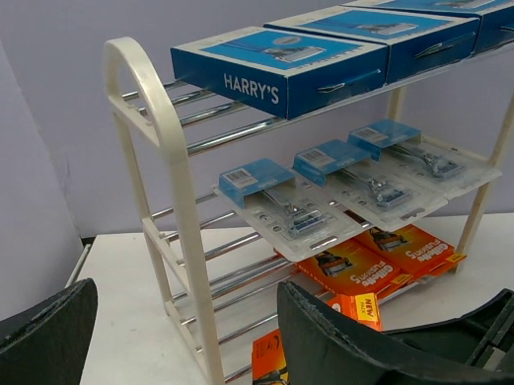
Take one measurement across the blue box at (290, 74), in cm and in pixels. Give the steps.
Actual size ≈ 21.3 cm
Endpoints: (172, 58), (379, 87)
Size in the image = √((379 - 172)² + (87 - 58)²) = 209 px
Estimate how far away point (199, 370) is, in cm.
54.6
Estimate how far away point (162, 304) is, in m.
0.655
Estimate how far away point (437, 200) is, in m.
0.461
